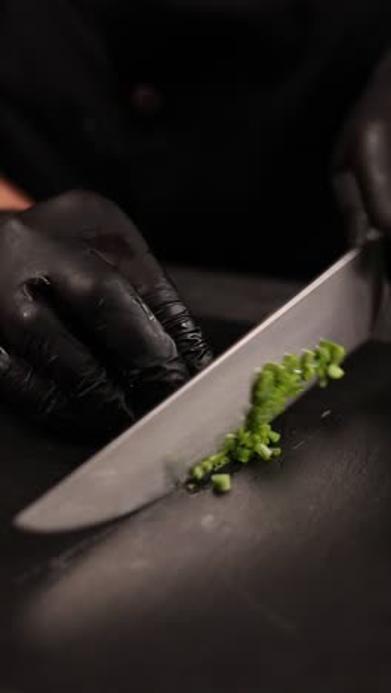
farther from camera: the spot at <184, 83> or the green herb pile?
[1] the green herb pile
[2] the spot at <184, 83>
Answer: [2] the spot at <184, 83>
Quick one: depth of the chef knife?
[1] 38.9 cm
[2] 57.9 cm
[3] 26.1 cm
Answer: [2] 57.9 cm
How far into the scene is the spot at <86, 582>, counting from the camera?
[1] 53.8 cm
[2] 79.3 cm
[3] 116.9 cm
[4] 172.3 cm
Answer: [1] 53.8 cm
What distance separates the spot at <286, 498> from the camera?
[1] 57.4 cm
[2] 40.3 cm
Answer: [1] 57.4 cm
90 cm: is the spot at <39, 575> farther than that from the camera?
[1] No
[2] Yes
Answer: [1] No
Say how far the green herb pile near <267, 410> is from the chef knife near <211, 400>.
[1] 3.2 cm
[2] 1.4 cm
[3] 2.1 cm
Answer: [1] 3.2 cm
